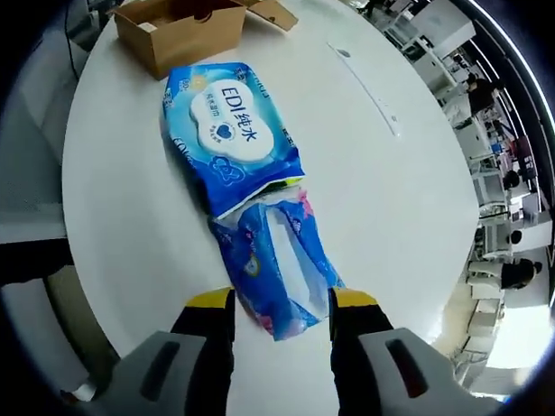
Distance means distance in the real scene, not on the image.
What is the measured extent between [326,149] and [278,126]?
88 millimetres

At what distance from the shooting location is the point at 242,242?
152 millimetres

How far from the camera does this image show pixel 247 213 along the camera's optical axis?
0.151 m

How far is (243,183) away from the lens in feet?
0.536

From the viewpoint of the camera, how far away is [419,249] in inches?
10.95

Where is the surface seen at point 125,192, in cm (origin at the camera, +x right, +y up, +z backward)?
(-16.9, 1.7, -16.3)

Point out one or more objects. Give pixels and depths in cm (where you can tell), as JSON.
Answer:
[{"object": "box", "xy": [181, 25]}, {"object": "pack", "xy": [231, 129], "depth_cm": 17.0}, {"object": "thin flat strip", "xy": [366, 79], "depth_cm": 33.2}]

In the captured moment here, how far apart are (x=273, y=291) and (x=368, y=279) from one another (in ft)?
0.540

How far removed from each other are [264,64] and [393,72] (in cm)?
46.2

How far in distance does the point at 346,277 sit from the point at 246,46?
0.412 m

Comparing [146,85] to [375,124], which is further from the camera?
[375,124]

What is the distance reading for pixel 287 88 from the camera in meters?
0.251

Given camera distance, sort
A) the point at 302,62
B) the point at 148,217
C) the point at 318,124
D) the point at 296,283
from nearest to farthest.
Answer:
1. the point at 296,283
2. the point at 148,217
3. the point at 318,124
4. the point at 302,62

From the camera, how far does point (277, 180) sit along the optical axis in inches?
6.63

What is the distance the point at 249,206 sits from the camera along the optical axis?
15.4 centimetres

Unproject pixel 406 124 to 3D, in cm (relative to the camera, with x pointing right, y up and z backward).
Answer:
(30.4, 19.7, -34.3)

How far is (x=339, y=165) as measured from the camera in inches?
9.82

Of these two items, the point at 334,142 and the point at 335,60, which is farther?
the point at 335,60
